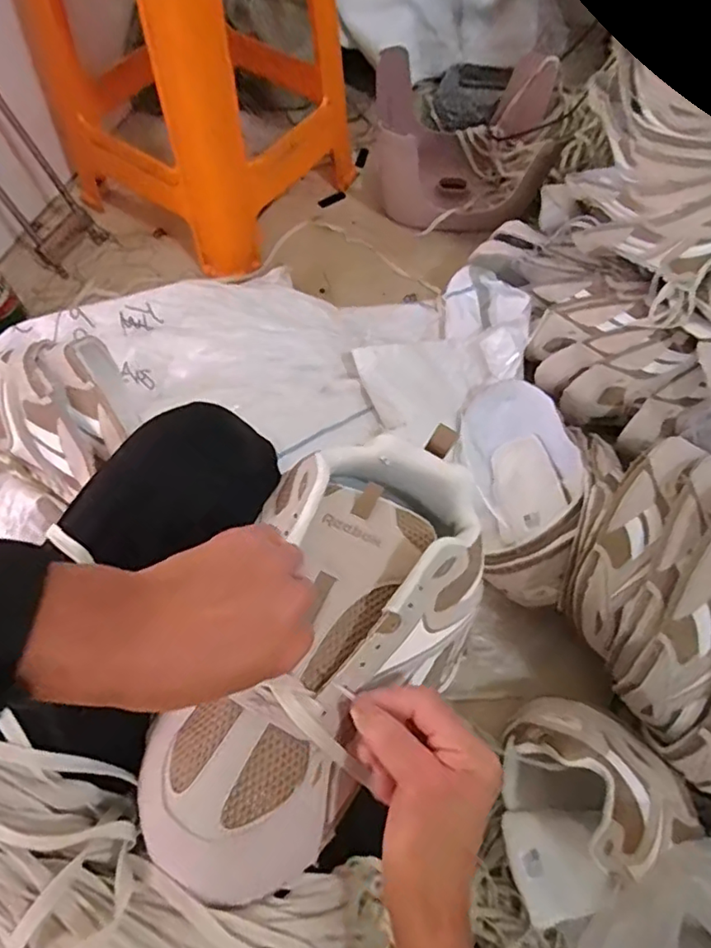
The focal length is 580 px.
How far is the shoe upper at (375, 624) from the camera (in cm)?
33.6
